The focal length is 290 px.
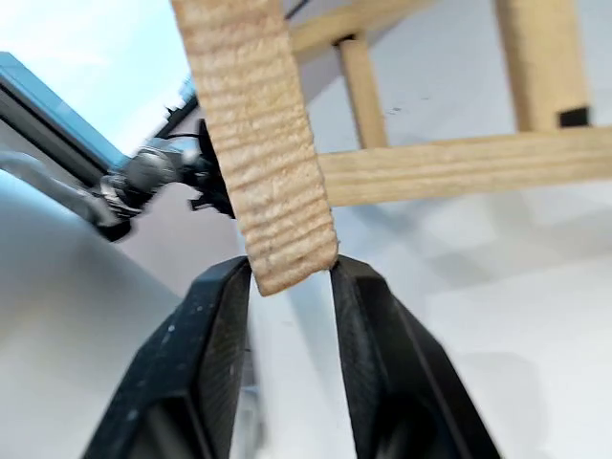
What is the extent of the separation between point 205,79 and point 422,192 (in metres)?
0.094

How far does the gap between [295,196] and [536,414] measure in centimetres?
19.3

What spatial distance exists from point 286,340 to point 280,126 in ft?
0.953

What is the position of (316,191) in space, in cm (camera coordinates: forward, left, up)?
(9.2, -0.5, 1.7)

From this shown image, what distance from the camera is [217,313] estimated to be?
0.220 ft

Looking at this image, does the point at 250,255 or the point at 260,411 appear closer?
the point at 250,255

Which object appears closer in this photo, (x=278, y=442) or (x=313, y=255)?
(x=313, y=255)

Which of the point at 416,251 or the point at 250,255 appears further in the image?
the point at 416,251

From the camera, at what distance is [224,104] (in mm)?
85

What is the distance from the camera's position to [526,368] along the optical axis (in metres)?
0.181

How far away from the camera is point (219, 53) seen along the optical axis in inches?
3.28

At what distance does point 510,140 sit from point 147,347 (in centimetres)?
14.7

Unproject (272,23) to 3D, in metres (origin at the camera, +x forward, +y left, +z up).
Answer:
(0.085, 0.009, 0.065)

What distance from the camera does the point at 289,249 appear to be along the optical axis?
92mm

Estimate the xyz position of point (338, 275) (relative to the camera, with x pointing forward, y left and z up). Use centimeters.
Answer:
(8.7, -1.1, -0.9)

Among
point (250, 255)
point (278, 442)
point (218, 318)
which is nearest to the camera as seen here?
point (218, 318)

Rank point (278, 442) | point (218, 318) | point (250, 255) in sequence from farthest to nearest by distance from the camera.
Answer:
point (278, 442) → point (250, 255) → point (218, 318)

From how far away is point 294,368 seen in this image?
30.5cm

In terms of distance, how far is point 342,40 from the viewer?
0.210 metres

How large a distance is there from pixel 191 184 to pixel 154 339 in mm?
360

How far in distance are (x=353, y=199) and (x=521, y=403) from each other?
0.164m

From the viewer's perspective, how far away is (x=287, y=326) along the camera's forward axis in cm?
35.2

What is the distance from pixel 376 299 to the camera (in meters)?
0.070
